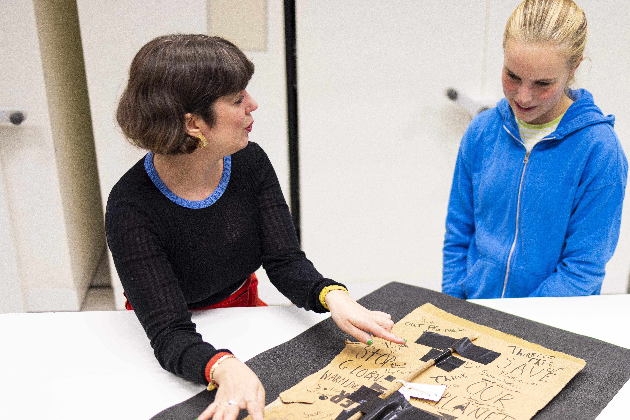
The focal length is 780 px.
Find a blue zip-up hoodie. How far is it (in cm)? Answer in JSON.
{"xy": [534, 206], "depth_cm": 183.9}
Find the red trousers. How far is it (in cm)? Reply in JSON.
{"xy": [236, 296], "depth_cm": 176.2}
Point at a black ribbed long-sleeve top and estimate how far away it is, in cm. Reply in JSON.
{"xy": [202, 252], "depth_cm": 158.3}
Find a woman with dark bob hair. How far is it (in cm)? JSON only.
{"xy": [208, 217], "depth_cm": 157.8}
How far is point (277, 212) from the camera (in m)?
1.692
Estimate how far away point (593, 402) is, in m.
1.349
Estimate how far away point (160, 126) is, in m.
1.441
